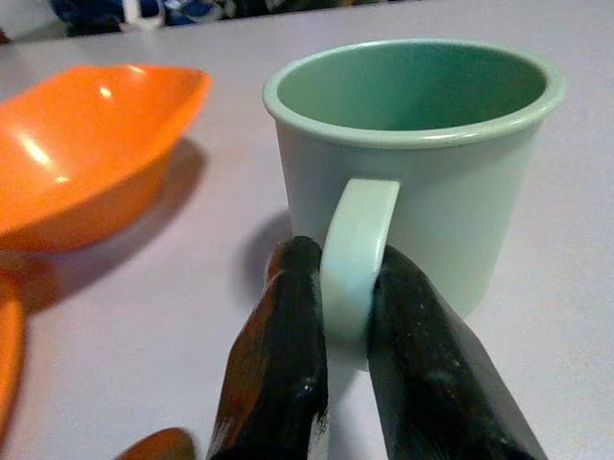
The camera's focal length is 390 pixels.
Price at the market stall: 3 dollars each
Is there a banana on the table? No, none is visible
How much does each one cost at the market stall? 3 dollars
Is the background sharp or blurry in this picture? Somewhat blurry
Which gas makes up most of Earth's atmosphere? Nitrogen
which one is more distant the mug at (422, 144) or the surface at (29, 144)
Use a full sentence. Between the mug at (422, 144) and the surface at (29, 144), the more distant from the lens is the surface at (29, 144).
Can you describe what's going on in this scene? A dark two-fingered gripper is positioned around the handle of a pale green mug on a light-coloured table. A shiny orange dish sits to the left, with part of another orange object below it. Some blue and dark items are out of focus at the back.
